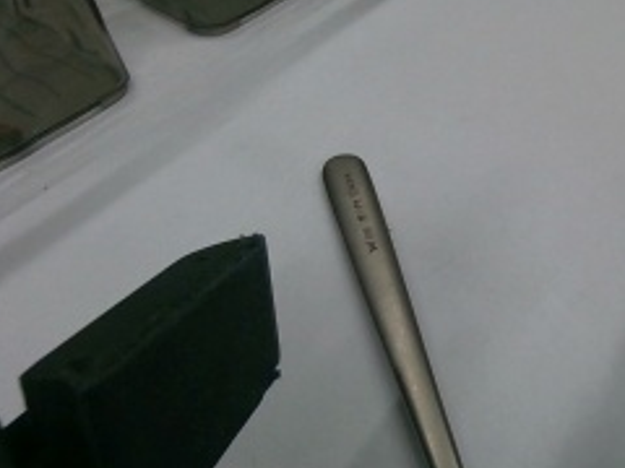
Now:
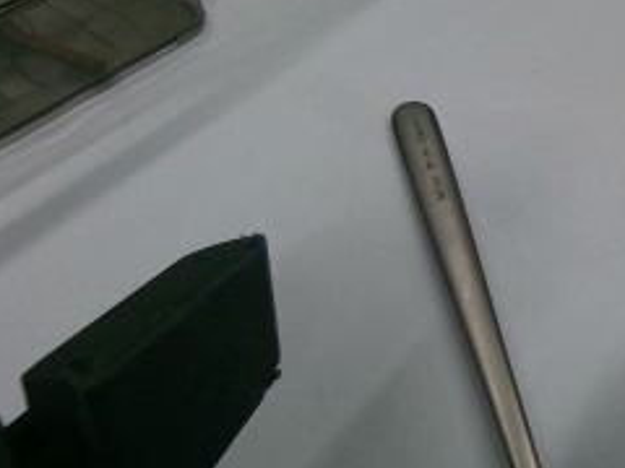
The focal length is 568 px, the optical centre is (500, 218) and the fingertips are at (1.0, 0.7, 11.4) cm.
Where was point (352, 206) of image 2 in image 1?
[283, 263]
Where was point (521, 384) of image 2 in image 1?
[456, 432]
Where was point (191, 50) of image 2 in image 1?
[115, 113]
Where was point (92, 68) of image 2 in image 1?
[8, 137]
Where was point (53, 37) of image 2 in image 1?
out of view
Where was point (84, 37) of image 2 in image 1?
out of view
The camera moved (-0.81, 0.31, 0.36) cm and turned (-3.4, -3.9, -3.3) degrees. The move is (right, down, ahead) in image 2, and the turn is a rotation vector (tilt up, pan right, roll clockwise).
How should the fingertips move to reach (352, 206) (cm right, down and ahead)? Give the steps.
In image 1: (283, 263)
Lens distortion: small
Without the rotation = (283, 263) rotated by (3.4, 3.9, 3.3) degrees = (325, 217)
Disparity in x = 325 - 352 = -27 px
Pixels from centre = 325 - 500 = -175 px
Depth = (focal length · move right - pixels from centre · move ahead) / disparity = (568 · (-0.81) - (-175) · 0.36) / (-27) = (-460.08 - (-63)) / (-27) = -397.08 / (-27) = 14.7 cm
Right of the camera = (x - centre x) · depth / focal length = (352 - 500) · 14.7 / 568 = -3.8 cm
Down from the camera = (y - centre y) · depth / focal length = (206 - 218) · 14.7 / 568 = -0.3 cm
Offset = (right, down, depth) - fingertips = (-3.8, -0.3, 14.7) - (1.0, 0.7, 11.4) = (-4.8, -1.0, 3.3) cm
Between the fingers? no
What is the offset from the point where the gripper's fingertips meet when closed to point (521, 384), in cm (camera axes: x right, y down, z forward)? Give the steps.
In image 1: (456, 432)
Lens distortion: small
Without the rotation = (456, 432) rotated by (3.4, 3.9, 3.3) degrees = (484, 392)
Disparity in x = 484 - 521 = -37 px
Pixels from centre = 484 - 500 = -16 px
Depth = (focal length · move right - pixels from centre · move ahead) / disparity = (568 · (-0.81) - (-16) · 0.36) / (-37) = (-460.08 - (-5.76)) / (-37) = -454.32 / (-37) = 12.3 cm
Right of the camera = (x - centre x) · depth / focal length = (521 - 500) · 12.3 / 568 = 0.5 cm
Down from the camera = (y - centre y) · depth / focal length = (384 - 218) · 12.3 / 568 = 3.6 cm
Offset = (right, down, depth) - fingertips = (0.5, 3.6, 12.3) - (1.0, 0.7, 11.4) = (-0.5, 2.9, 0.9) cm
Between the fingers? no
